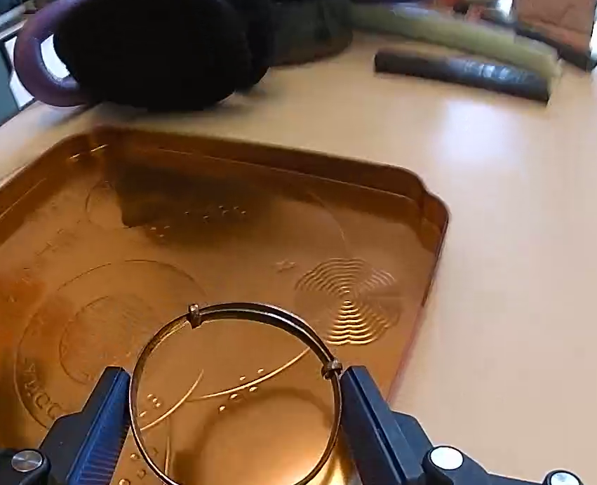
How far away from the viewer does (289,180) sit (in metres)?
0.22

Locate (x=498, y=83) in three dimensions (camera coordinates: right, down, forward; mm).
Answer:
(162, -125, 301)

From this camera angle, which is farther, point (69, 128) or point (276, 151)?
point (69, 128)

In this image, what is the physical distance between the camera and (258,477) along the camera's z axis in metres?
0.12

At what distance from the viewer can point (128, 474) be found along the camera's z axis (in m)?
0.12

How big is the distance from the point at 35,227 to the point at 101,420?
0.18m

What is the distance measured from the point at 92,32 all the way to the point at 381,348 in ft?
0.81

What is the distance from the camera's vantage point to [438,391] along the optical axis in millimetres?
138

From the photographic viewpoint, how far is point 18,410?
0.441 ft

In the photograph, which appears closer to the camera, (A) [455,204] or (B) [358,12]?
(A) [455,204]

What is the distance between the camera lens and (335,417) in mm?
133

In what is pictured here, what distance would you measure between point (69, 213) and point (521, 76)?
34.5 cm

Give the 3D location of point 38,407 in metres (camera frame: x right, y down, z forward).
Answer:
(-0.099, 0.064, 0.136)

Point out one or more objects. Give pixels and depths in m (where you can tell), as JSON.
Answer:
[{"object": "thin metal bangle", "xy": [238, 410]}, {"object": "gold tray", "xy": [420, 214], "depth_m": 0.192}]

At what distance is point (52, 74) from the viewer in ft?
0.98

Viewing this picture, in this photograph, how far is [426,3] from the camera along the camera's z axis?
1.328 ft

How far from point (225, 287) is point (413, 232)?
0.286ft

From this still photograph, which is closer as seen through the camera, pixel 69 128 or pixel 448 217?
pixel 448 217
